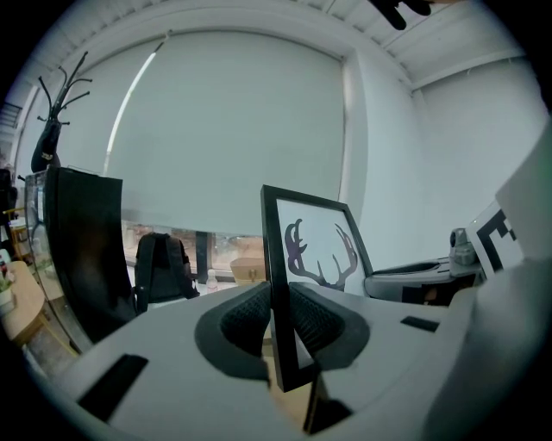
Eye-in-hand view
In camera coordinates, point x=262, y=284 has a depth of 0.10 m.
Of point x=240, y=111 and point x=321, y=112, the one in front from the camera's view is point x=240, y=111.
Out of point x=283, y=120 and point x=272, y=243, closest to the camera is point x=272, y=243.
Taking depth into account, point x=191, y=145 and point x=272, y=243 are 0.81 m apart.
